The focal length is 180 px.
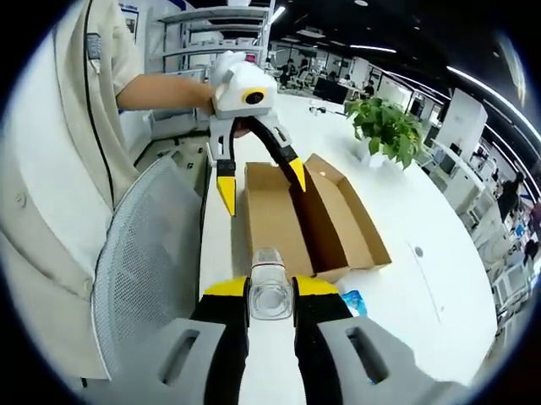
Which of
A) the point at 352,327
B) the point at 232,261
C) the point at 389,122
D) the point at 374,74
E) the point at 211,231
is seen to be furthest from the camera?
the point at 374,74

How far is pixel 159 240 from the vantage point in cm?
28.2

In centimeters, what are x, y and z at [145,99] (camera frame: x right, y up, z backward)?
(-21.5, 17.1, -21.2)

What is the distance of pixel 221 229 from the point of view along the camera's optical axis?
38.9cm

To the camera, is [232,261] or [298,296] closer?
[298,296]

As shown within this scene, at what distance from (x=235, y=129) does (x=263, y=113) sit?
0.045m

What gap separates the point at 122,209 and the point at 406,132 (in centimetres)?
86.0

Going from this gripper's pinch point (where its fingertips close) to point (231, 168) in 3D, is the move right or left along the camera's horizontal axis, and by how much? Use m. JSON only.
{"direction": "left", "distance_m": 0.061}

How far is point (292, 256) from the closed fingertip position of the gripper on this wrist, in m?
0.244

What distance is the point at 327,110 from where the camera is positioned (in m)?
1.269

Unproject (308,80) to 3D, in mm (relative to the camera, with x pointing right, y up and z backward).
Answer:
(1156, 3768, -4630)

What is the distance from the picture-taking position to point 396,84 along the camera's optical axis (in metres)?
3.833

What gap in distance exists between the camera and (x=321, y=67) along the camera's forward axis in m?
4.578

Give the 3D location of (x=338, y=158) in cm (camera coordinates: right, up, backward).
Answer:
(28.0, 17.3, -69.4)

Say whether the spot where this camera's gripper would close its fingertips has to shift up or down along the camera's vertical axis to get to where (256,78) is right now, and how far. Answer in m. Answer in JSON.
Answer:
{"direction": "up", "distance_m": 0.192}

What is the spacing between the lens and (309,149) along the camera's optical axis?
707 millimetres

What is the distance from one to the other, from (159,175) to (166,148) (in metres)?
2.035

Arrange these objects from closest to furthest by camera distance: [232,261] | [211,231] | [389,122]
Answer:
[232,261]
[211,231]
[389,122]

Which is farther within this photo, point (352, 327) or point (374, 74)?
point (374, 74)

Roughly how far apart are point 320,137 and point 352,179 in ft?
1.091

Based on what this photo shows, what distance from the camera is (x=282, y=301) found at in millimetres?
96

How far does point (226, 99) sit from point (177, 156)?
1.925 metres

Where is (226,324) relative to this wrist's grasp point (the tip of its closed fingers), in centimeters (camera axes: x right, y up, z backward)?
(-3.0, 0.4, 6.9)

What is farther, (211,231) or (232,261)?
(211,231)

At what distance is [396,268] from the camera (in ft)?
1.153

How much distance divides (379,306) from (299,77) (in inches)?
238.20

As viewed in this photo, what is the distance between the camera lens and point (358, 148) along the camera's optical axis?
0.723 meters
